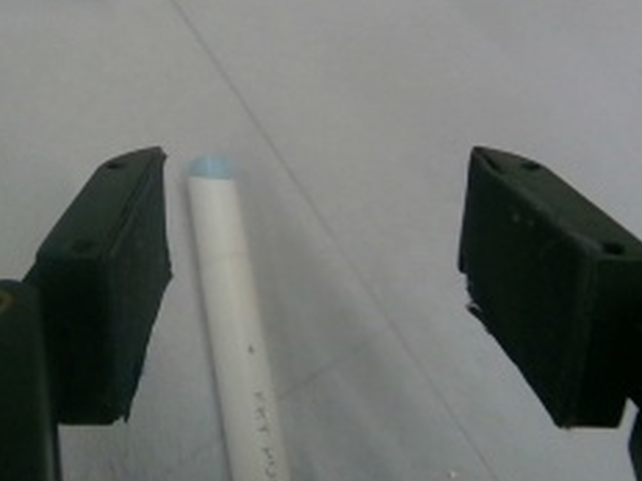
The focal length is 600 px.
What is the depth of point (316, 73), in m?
0.181
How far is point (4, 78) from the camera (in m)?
0.180
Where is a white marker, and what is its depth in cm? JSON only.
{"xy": [225, 322], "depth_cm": 14.3}
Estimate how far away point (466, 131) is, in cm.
17.4
